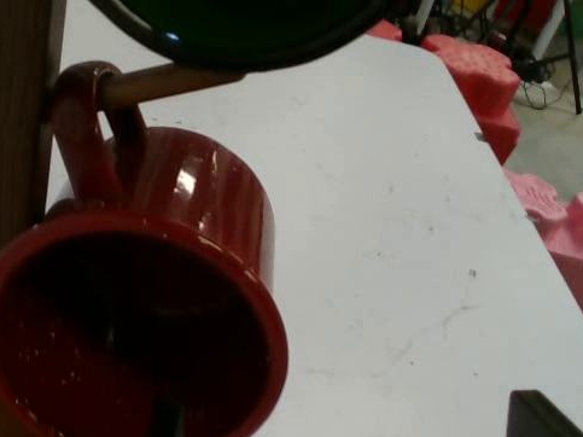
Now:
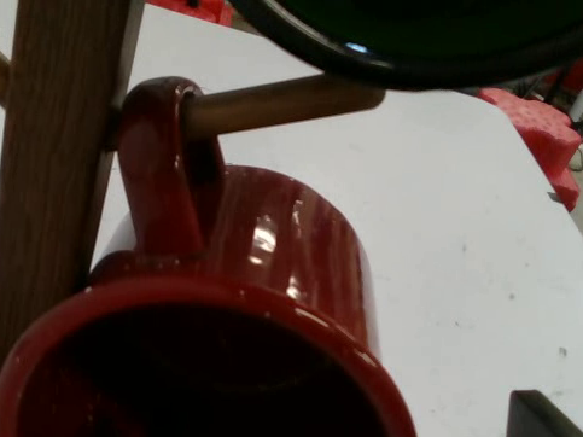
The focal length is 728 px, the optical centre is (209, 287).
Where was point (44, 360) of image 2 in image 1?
[9, 285]
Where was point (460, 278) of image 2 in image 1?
[386, 214]
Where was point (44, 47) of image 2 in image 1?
out of view
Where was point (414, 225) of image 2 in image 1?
[348, 169]
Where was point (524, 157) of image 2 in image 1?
[456, 101]
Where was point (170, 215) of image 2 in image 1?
[95, 169]
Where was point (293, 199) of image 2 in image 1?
[201, 152]
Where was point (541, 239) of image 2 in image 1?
[464, 176]
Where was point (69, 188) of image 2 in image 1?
[19, 152]
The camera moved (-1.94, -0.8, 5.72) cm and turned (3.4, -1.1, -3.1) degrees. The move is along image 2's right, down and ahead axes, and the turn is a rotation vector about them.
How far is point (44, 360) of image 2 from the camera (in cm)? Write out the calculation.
Match in image 1: (9, 285)
Lens distortion: small
Corrected for the turn = (9, 285) rotated by (-3.4, 1.1, 3.1) degrees = (23, 318)
Disparity in y = 318 - 360 = -42 px
Pixels from centre = 318 - 287 = 31 px
Depth = (focal length * move down - pixels from centre * move ahead) / disparity = (728 * (-0.8) - 31 * 5.72) / (-42) = (-582.4 - 177.32) / (-42) = -759.72 / (-42) = 18.1 cm
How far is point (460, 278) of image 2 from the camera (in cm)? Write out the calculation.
Match in image 1: (386, 214)
Lens distortion: small
Corrected for the turn = (386, 214) rotated by (-3.4, 1.1, 3.1) degrees = (403, 267)
Disparity in x = 403 - 460 = -57 px
Pixels from centre = 403 - 209 = 194 px
Depth = (focal length * move right - pixels from centre * move ahead) / disparity = (728 * (-1.94) - 194 * 5.72) / (-57) = (-1412.32 - 1109.68) / (-57) = -2522 / (-57) = 44.2 cm
